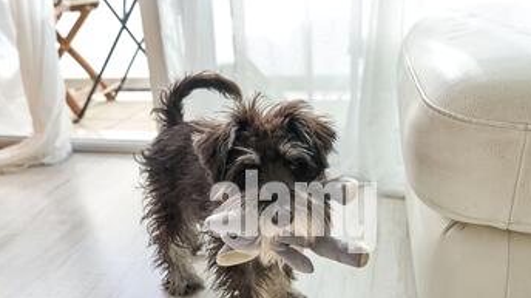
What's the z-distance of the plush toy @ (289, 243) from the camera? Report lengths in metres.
0.888

